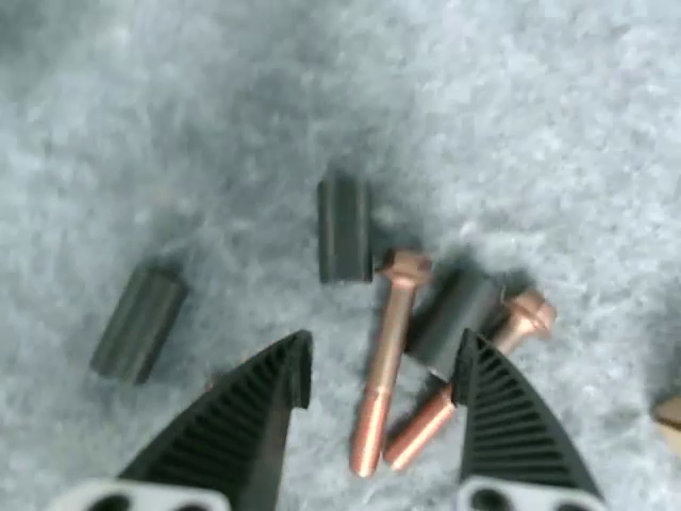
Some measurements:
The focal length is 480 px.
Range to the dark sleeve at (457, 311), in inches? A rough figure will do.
Approximately 6 inches
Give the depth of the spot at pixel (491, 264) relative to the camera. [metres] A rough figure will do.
Approximately 0.17 metres
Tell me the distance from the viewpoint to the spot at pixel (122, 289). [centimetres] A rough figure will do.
Approximately 16 centimetres
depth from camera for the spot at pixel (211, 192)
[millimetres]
Approximately 165 millimetres
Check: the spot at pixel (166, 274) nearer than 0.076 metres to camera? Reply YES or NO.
NO
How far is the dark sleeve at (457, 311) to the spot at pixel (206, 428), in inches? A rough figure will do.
Approximately 4 inches
